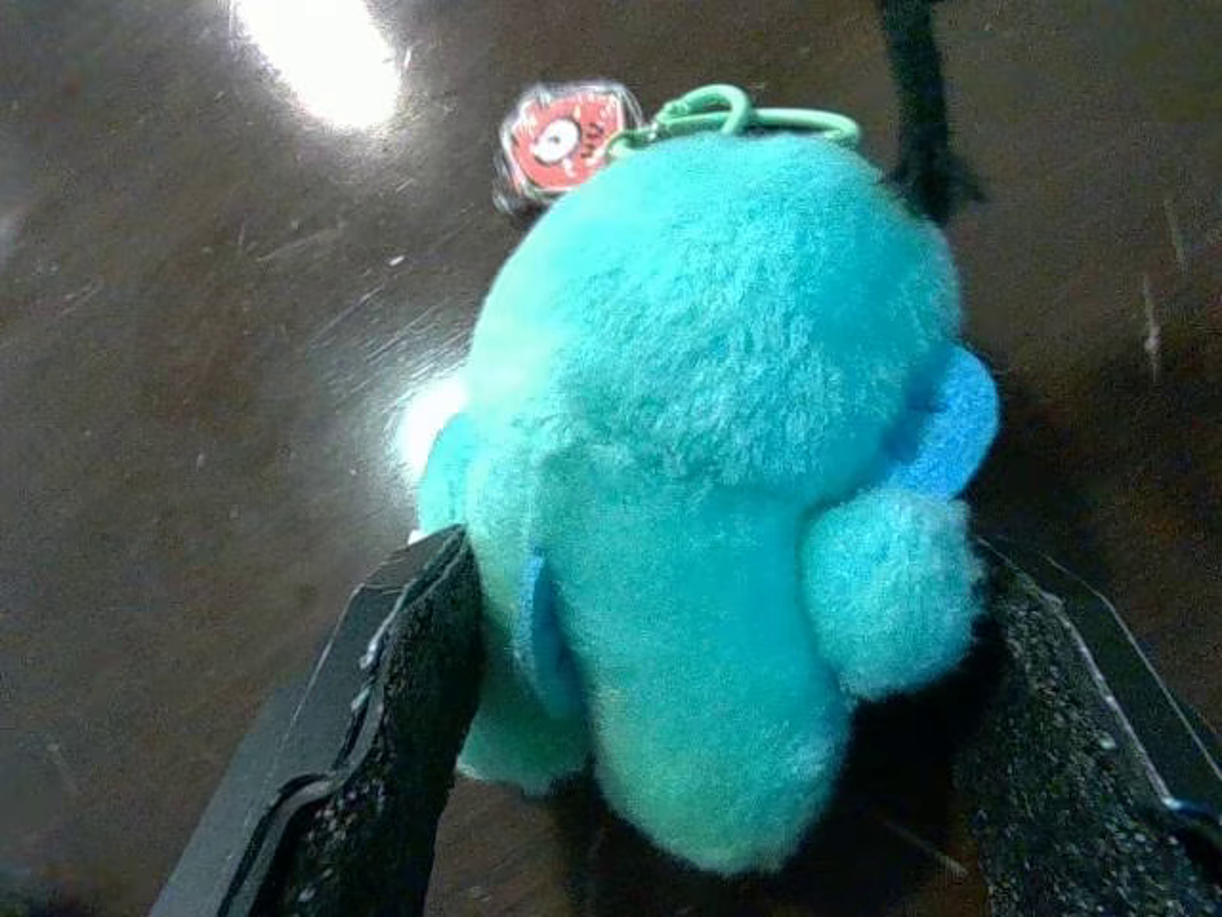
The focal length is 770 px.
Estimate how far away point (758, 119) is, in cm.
13.9
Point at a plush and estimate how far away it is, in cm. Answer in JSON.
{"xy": [718, 495], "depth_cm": 8.2}
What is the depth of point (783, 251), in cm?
8.4
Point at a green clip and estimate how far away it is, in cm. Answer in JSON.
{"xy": [736, 113], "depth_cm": 13.9}
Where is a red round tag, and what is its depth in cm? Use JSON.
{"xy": [566, 140], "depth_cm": 15.4}
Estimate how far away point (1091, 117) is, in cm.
12.4
